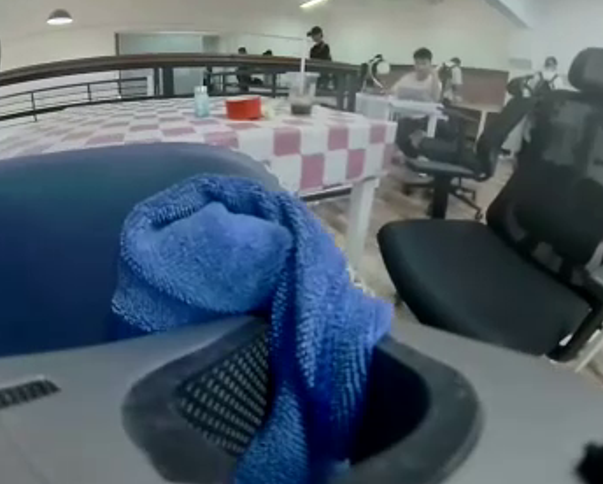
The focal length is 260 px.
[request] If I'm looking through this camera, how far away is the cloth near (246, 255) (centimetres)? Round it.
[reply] Looks like 10 cm.
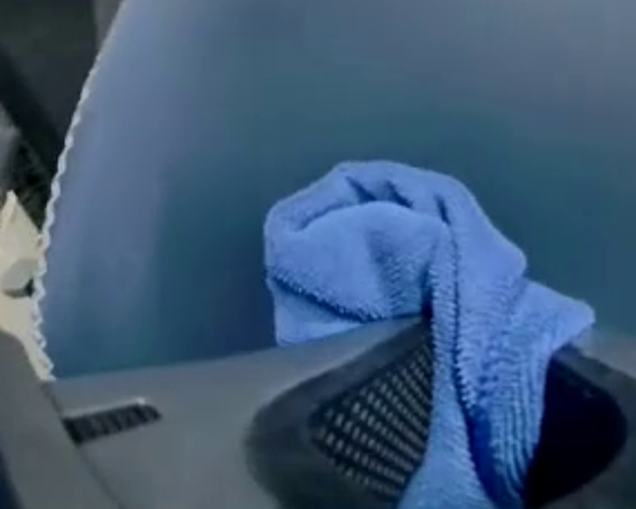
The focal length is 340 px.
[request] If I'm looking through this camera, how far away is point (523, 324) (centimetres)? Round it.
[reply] Looks like 8 cm.
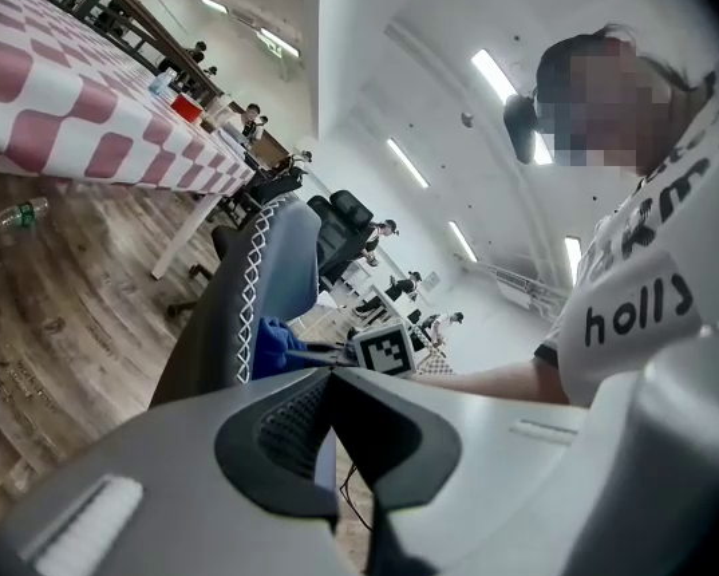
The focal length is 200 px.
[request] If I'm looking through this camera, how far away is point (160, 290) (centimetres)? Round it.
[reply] Looks like 74 cm.
